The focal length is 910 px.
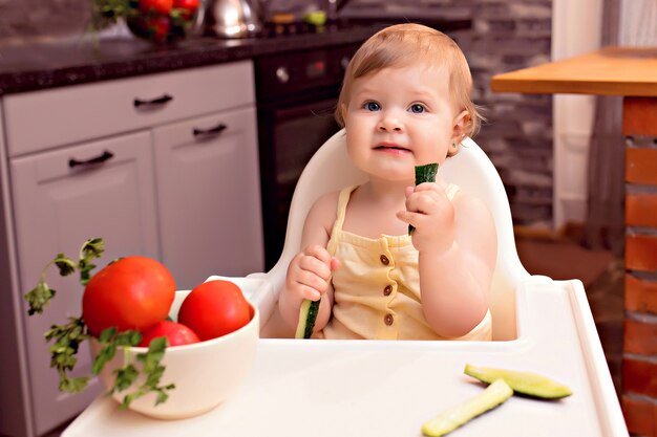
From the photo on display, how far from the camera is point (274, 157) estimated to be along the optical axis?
2992 mm

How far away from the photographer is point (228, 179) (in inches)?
112

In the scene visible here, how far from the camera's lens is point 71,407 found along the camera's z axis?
2359mm

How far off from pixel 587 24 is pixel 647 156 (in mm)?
2015

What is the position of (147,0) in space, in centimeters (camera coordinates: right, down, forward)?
(-59, -71, 296)

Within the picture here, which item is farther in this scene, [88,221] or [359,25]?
[359,25]

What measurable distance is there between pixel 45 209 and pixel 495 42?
2513mm

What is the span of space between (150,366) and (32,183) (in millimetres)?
1530

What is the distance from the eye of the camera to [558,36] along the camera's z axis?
13.1 feet

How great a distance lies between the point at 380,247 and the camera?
1319mm

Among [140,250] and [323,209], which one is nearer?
[323,209]

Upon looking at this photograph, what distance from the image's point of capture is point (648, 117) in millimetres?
2070

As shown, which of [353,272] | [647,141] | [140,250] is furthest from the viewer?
[140,250]

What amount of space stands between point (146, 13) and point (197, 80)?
438 millimetres

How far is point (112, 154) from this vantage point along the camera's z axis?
7.84 ft

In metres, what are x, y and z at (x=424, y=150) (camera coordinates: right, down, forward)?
(0.13, -0.09, 1.22)

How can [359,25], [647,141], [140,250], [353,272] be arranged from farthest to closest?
[359,25] > [140,250] > [647,141] > [353,272]

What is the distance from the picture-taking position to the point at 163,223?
2605 millimetres

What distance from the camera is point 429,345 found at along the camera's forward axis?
102 centimetres

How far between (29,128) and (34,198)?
0.17 m

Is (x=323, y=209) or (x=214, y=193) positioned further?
(x=214, y=193)

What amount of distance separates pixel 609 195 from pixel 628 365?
1.97 meters

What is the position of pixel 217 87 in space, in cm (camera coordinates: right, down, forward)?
(-33, -39, 274)
